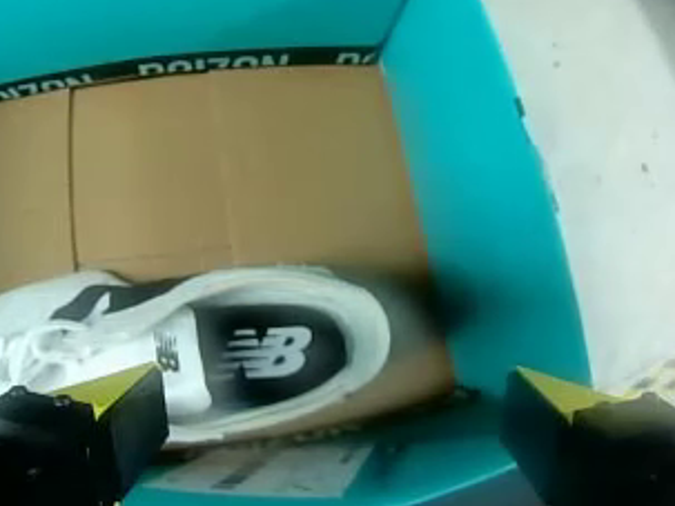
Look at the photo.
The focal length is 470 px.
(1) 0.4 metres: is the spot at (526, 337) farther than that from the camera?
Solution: no
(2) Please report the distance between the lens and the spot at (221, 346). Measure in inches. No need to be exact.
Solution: 10 inches
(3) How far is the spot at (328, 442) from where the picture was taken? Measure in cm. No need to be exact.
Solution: 28 centimetres
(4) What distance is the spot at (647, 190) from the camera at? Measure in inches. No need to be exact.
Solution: 55 inches
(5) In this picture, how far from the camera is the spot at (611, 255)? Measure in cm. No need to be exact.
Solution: 133 centimetres
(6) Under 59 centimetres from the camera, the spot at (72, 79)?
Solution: yes
